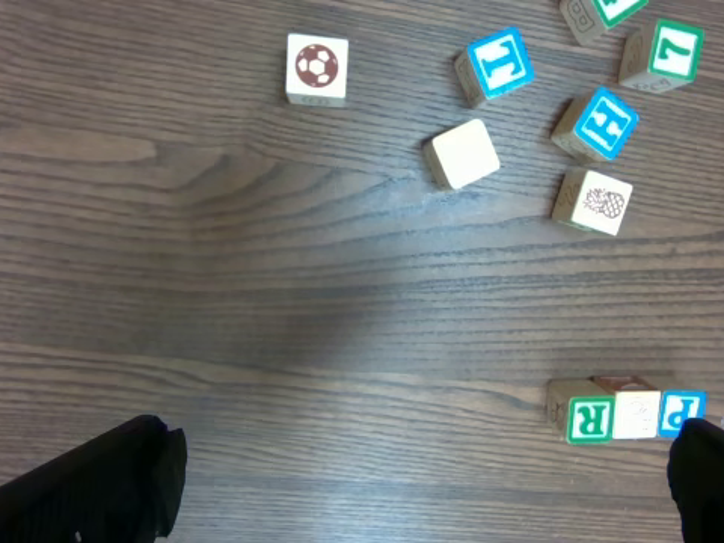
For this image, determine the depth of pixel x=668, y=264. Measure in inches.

12.1 inches

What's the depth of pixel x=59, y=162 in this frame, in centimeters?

28.3 centimeters

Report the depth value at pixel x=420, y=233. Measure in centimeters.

29.7 centimeters

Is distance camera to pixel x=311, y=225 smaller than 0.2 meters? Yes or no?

No

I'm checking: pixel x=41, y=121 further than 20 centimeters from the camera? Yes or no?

Yes

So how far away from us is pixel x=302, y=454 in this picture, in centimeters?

31.1 centimeters

